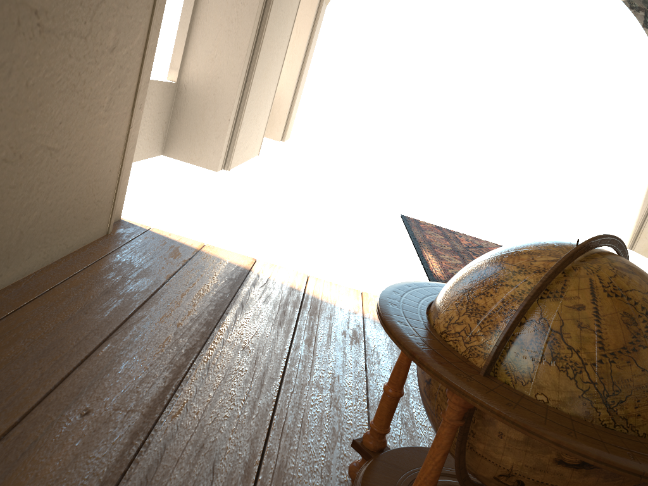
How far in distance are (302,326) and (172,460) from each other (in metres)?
1.83

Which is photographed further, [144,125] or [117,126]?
[144,125]

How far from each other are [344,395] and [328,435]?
0.46 metres

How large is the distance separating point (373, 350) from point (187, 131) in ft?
19.4

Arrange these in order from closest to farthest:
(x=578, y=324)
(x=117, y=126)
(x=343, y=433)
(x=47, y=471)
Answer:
(x=578, y=324) → (x=47, y=471) → (x=343, y=433) → (x=117, y=126)

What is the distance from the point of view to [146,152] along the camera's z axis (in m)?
8.12

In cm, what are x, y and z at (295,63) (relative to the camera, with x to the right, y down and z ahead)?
(-80, -541, 1592)

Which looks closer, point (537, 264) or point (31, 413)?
point (537, 264)

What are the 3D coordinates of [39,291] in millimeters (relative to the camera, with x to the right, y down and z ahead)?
(-1723, 225, 3399)

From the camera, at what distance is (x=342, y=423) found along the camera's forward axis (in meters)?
3.02

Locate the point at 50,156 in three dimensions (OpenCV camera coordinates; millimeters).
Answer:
(-1650, -590, 3390)

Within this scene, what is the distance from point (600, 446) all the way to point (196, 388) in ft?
6.70

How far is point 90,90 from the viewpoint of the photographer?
3644 mm

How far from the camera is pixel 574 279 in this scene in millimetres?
1661

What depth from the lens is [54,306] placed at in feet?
10.8

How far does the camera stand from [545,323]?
1597 mm

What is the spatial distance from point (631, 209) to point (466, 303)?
1854cm

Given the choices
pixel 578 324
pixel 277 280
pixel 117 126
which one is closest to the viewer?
pixel 578 324

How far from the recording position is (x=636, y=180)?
1794 centimetres

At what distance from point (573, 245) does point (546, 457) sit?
677 millimetres

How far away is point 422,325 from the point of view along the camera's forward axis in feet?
6.08

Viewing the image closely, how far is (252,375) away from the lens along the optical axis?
321cm

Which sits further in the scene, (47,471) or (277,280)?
(277,280)
